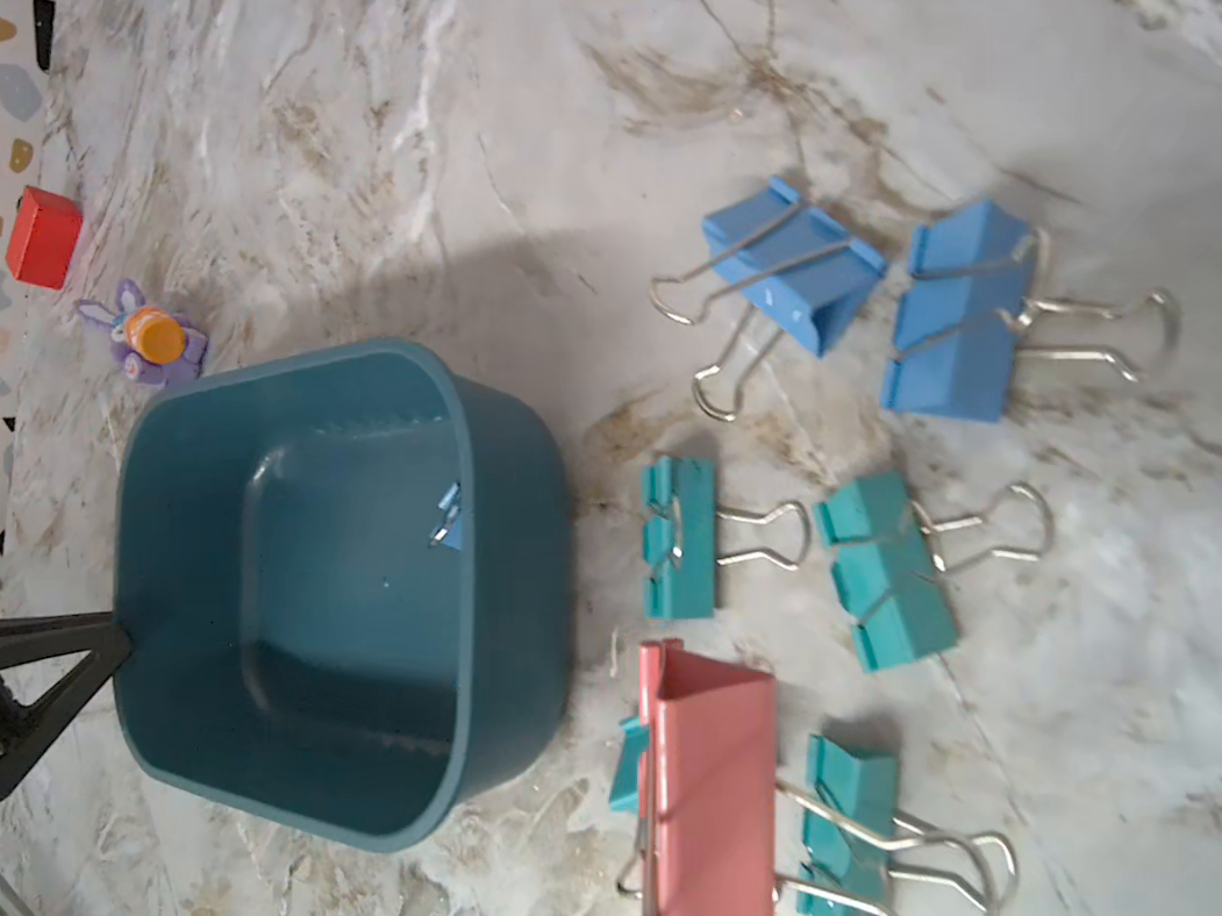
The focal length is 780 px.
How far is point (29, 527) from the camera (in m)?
0.610
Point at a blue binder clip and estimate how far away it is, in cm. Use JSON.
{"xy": [793, 259], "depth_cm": 23.3}
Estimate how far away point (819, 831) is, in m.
0.232
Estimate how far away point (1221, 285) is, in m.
0.192
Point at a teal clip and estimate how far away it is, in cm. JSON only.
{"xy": [684, 507], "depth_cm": 25.8}
